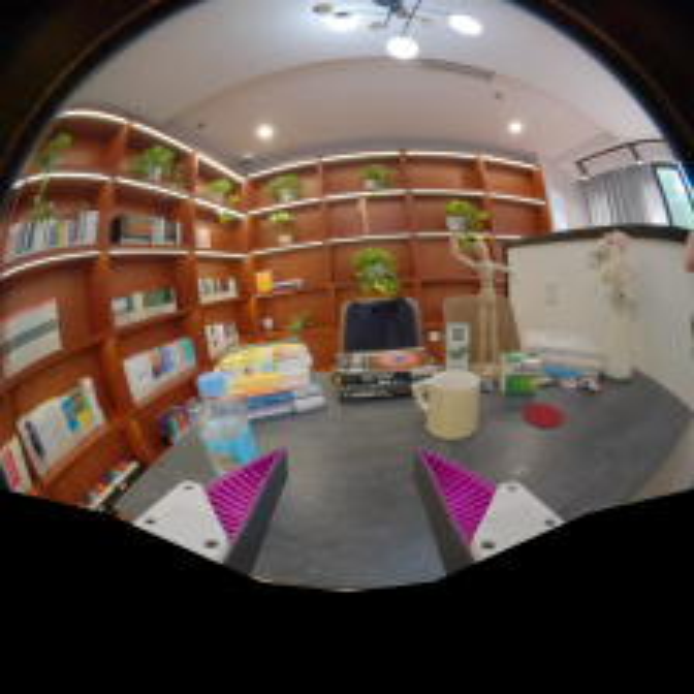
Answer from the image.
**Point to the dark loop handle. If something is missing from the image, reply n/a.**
n/a

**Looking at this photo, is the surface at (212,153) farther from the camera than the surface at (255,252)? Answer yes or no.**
No.

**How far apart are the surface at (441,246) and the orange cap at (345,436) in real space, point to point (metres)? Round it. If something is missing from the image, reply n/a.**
n/a

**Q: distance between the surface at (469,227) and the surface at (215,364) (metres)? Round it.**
2.5 meters.

